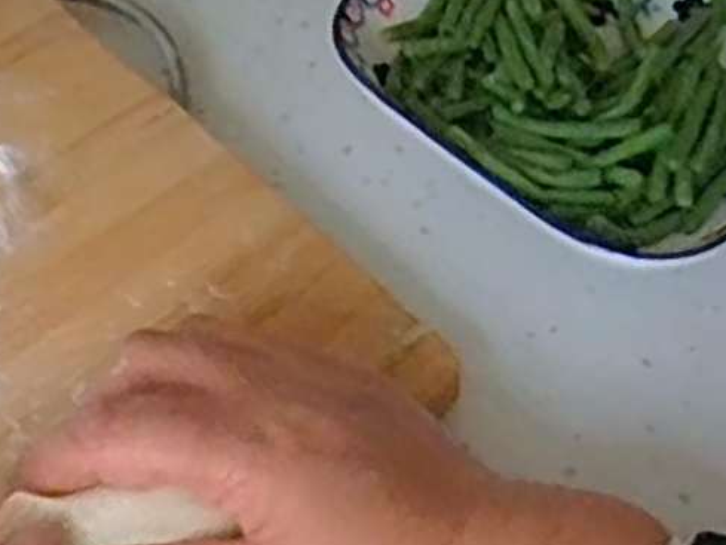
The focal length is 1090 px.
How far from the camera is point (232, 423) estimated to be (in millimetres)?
275

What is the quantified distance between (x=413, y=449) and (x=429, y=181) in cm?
15.0

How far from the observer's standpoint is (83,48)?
43.8 centimetres

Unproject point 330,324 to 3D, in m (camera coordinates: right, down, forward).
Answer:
(-0.010, 0.016, 0.339)

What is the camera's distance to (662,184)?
14.58 inches

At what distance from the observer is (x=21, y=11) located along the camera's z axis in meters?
0.450

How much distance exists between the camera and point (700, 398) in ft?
1.169

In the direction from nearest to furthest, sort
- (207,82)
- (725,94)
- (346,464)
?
(346,464)
(725,94)
(207,82)

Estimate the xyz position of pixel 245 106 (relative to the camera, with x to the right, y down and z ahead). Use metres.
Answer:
(-0.046, -0.066, 0.440)

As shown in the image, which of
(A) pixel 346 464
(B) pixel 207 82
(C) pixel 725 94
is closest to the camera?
(A) pixel 346 464

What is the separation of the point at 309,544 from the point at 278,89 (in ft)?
0.736

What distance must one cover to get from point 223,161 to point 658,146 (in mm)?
155

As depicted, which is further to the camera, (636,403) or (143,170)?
(143,170)

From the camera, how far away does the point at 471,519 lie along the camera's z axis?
277 millimetres

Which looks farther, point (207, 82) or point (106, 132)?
point (207, 82)

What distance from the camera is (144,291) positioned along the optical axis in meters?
0.367

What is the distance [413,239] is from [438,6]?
0.096 meters

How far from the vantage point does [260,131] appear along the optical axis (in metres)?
0.434

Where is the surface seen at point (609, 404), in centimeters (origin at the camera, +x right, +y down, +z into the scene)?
(8.2, 4.4, 35.6)

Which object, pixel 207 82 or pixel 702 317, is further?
pixel 207 82

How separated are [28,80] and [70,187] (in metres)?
0.058

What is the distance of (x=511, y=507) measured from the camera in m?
0.283

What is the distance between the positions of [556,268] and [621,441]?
0.226 feet
